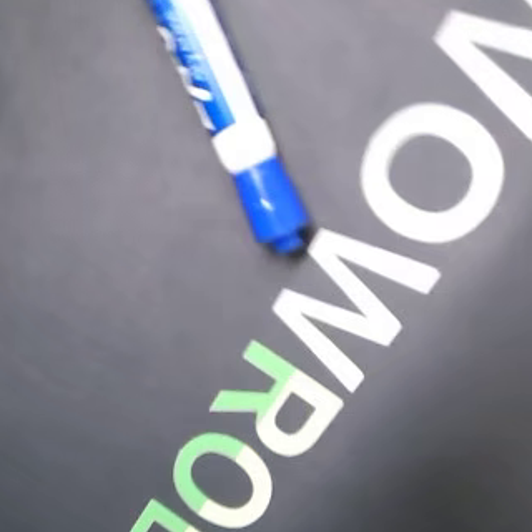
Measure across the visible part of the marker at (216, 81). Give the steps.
Physical size ≈ 1.6 cm
Edge pixels: (190, 94), (240, 71)
Size in pixels = √((240 - 190)² + (94 - 71)²) = 55 px
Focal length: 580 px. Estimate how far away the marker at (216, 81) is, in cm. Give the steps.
Distance from the camera = focal length · physical size / size in pixels = 580 · 1.6 / 55 = 16.9 cm
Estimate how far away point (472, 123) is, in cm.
16.8
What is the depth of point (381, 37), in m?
0.168
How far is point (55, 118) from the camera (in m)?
0.199
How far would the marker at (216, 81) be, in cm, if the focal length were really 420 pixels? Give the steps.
Distance from the camera = focal length · physical size / size in pixels = 420 · 1.6 / 55 = 12.2 cm
